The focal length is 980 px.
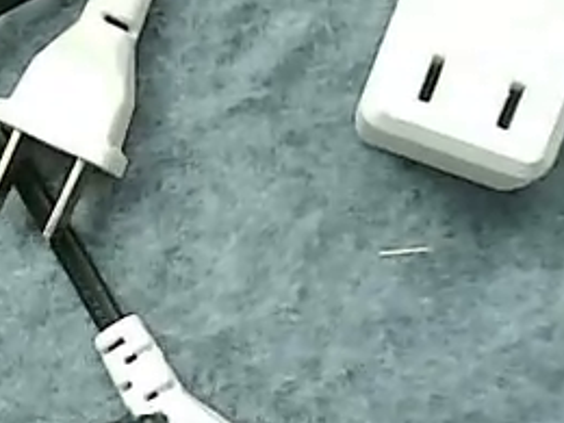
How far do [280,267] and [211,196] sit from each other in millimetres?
18

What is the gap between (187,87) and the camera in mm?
174

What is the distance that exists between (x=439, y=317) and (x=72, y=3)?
3.36 inches

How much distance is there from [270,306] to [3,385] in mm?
52

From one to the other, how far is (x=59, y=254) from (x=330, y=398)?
0.054m

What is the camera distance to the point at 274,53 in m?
0.173

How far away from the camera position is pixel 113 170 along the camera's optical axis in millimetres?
166

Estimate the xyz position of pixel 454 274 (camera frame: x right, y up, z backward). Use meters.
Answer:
(0.028, -0.011, -0.167)

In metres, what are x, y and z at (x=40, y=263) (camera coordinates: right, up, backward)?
(-0.044, -0.009, -0.175)

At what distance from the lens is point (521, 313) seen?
165 millimetres

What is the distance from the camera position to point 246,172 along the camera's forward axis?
6.77 inches

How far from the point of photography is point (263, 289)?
170 millimetres

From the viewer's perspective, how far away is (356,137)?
0.171m

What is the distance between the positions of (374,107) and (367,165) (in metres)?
0.021

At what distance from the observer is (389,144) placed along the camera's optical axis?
6.23 inches

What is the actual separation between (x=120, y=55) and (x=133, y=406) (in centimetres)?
6.0

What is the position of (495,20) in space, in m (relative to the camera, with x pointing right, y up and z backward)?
(0.030, 0.027, -0.150)

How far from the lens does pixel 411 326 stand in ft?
0.549
